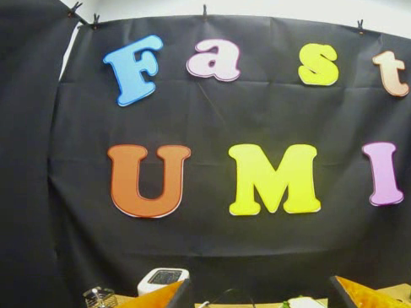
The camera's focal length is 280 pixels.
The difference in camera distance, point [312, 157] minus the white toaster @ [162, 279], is thirty-two centimetres.
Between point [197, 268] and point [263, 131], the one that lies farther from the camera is point [263, 131].
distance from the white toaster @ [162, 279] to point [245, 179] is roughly fifty centimetres
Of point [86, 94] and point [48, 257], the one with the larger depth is point [86, 94].
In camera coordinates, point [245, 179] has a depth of ninety-seven centimetres.
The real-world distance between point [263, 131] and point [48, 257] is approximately ninety-nine centimetres.
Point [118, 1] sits one hundred seventy-four centimetres from the camera.
